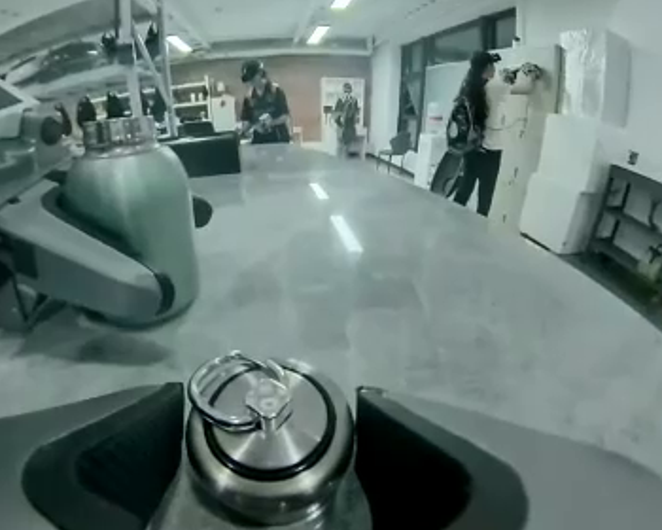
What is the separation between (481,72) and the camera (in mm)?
1863

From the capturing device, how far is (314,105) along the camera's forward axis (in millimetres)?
5763

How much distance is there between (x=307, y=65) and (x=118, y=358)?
6806mm

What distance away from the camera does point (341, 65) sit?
5516 mm

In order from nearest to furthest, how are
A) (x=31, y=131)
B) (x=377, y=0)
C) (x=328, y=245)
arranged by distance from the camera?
(x=31, y=131), (x=328, y=245), (x=377, y=0)

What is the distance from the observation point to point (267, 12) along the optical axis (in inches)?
145.85

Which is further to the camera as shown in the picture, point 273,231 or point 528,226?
point 528,226

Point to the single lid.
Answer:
(267, 441)

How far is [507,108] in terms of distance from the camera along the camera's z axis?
241.3cm

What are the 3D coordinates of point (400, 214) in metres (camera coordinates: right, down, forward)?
(0.084, -0.059, 0.342)

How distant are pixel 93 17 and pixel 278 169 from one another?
5.827ft

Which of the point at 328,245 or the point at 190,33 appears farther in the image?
the point at 190,33

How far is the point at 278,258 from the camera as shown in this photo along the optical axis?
0.231 meters

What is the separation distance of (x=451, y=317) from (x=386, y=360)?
0.060m

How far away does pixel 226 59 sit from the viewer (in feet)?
16.149

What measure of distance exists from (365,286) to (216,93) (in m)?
6.649

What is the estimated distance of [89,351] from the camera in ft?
0.395

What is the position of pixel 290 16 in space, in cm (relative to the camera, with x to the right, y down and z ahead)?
(-52.3, -436.9, 398.5)
